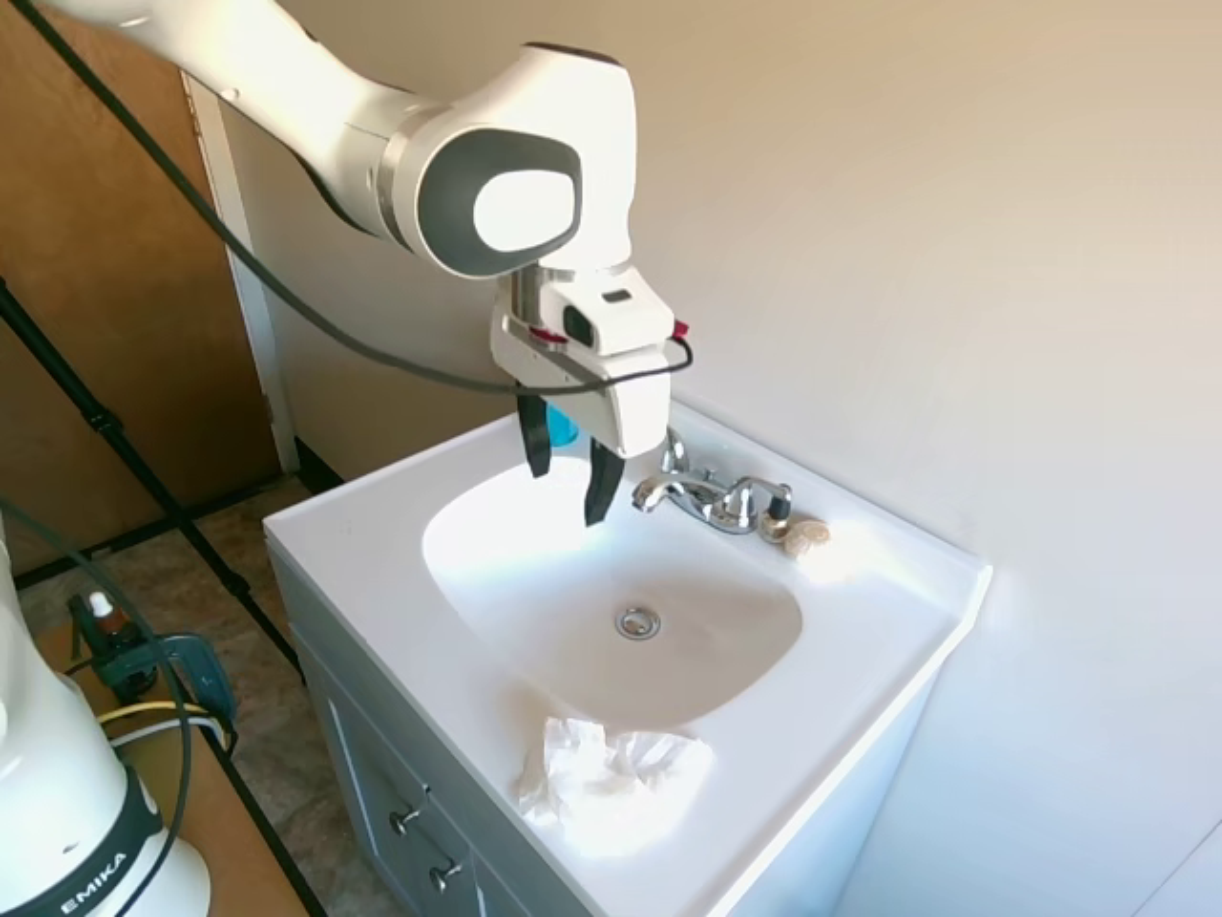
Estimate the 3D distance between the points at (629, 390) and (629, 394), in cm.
0.3
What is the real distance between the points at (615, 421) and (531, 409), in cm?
14.0
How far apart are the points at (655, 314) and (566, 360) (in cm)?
8.6
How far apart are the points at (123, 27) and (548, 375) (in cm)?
32.8
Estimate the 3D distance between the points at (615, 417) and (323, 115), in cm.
26.1
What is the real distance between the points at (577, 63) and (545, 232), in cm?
10.0
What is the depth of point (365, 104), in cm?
46.1
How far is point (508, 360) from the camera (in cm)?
63.0
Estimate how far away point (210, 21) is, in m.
0.38
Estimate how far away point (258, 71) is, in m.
0.41
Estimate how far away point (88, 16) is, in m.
0.30
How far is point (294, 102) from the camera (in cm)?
43.5
